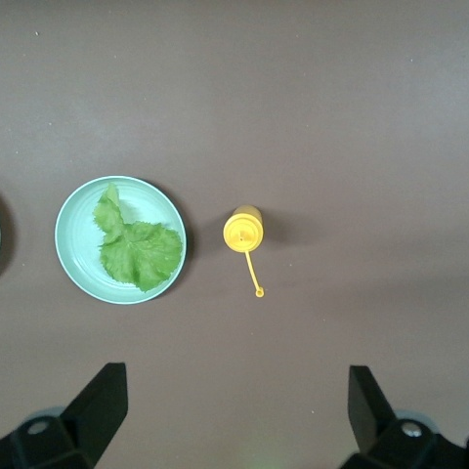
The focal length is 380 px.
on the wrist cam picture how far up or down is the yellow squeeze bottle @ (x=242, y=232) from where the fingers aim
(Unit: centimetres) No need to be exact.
up by 3
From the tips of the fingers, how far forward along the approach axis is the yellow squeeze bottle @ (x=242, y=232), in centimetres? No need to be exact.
28
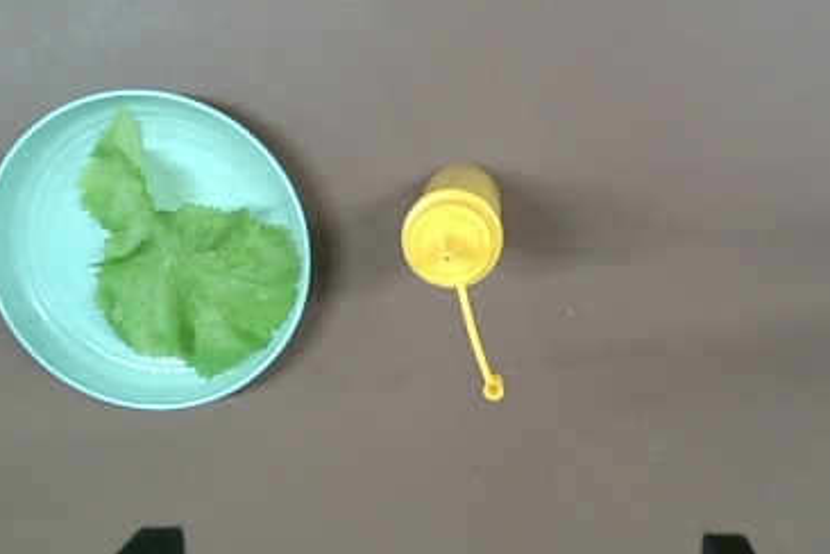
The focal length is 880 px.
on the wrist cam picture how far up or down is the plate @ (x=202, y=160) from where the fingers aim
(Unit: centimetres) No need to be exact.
up by 6
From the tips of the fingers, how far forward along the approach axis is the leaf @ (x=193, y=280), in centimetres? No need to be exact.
38
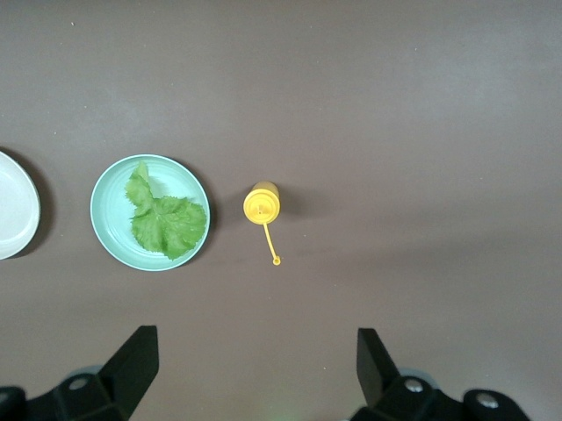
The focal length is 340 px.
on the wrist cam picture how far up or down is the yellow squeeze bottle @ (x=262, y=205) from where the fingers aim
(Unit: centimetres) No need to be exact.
up by 4
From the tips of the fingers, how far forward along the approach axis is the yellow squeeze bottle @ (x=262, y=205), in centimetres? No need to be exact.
28
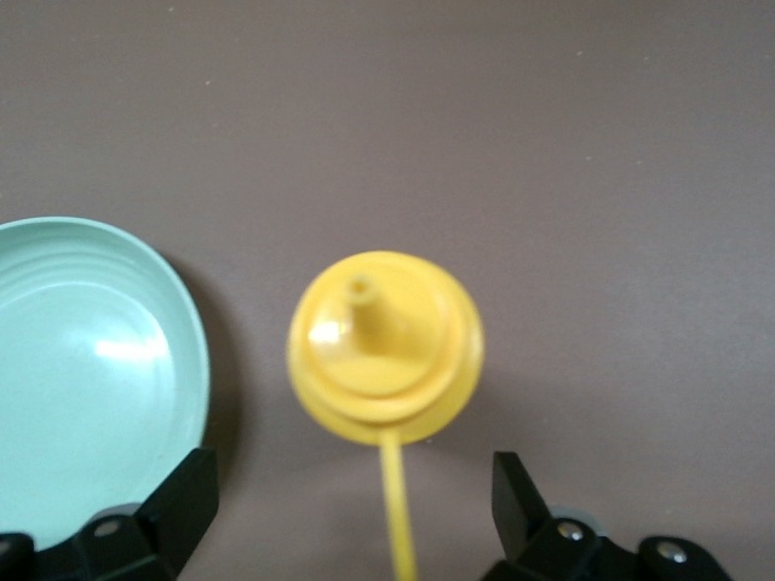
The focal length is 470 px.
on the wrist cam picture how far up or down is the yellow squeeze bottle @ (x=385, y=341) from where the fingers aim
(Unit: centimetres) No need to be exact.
up by 6
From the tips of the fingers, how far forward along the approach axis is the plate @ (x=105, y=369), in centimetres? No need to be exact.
9
